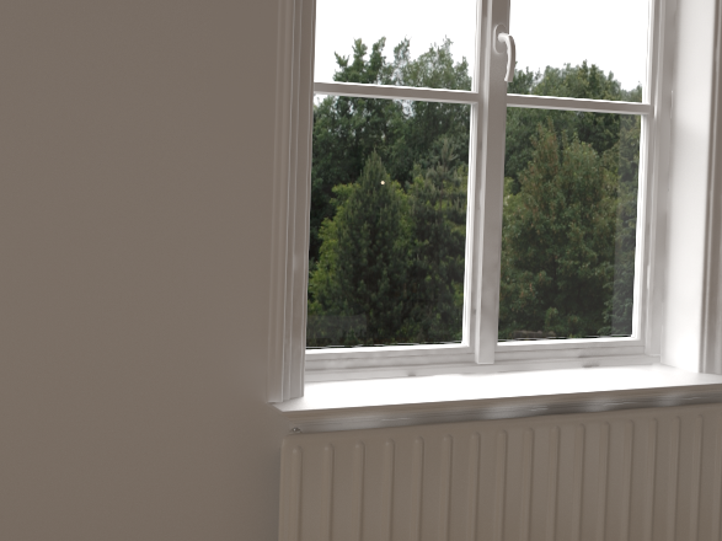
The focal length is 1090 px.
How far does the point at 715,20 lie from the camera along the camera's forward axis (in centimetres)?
266

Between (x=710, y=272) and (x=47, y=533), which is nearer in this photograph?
(x=47, y=533)

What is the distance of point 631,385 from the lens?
8.33ft

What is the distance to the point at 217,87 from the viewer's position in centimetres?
212

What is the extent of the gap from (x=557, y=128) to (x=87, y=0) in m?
1.23

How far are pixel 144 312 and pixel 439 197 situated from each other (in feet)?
2.67

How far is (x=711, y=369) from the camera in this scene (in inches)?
108

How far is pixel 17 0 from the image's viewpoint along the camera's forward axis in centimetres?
194

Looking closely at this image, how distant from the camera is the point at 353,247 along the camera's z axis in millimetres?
2501

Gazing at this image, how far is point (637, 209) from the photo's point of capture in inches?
112

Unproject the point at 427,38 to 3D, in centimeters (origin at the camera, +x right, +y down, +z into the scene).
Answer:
(16, -54, 253)

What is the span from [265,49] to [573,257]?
1035 millimetres

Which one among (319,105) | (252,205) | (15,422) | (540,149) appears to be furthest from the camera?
(540,149)

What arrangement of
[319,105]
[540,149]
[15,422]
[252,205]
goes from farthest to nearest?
[540,149] → [319,105] → [252,205] → [15,422]

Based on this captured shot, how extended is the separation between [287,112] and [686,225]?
116 cm

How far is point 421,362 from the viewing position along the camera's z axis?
2.58 metres

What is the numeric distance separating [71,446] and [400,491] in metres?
0.67

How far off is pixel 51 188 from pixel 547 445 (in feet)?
3.94

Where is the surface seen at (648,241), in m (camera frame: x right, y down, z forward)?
(0.75, -0.08, 2.83)

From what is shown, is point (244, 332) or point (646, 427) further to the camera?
point (646, 427)

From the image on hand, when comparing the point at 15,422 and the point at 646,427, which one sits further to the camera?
the point at 646,427

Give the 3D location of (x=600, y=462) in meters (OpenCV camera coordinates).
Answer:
(0.54, 0.43, 2.50)

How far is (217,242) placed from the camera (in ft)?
7.04
